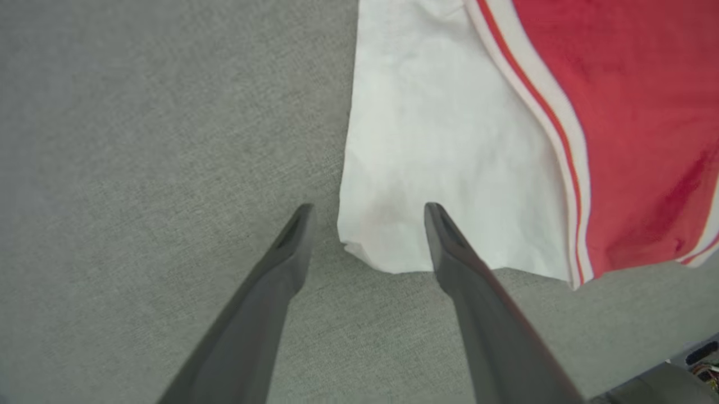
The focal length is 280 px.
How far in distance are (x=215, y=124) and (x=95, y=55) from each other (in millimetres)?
76

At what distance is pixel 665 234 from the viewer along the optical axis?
13.3cm

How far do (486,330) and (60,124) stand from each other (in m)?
0.222

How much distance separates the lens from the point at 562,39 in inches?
4.83

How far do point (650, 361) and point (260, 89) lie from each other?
298 millimetres

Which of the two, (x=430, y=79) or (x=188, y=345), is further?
(x=188, y=345)

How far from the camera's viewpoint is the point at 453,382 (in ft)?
0.547

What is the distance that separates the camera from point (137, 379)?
16.7 centimetres

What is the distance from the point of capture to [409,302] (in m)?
0.153

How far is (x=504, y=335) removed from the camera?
5.9 centimetres

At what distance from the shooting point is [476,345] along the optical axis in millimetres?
64

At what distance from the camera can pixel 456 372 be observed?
0.541 feet

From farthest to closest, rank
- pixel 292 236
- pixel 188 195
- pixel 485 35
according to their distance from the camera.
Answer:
pixel 188 195 → pixel 485 35 → pixel 292 236

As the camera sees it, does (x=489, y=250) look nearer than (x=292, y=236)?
No

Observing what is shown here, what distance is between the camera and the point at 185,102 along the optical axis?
0.452 ft

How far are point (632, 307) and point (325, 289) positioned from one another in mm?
187

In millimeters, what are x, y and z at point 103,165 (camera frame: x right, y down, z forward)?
(-140, -15, 145)

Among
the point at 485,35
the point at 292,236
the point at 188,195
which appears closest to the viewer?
the point at 292,236

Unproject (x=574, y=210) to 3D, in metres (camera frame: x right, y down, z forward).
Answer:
(0.108, 0.009, 0.135)

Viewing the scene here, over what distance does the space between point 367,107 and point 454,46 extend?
0.049 metres

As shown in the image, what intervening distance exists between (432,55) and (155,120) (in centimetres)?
14.3

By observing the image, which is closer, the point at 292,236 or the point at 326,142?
the point at 292,236

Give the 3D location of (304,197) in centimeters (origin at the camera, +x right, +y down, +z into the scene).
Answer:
(-2.8, 0.3, 14.3)
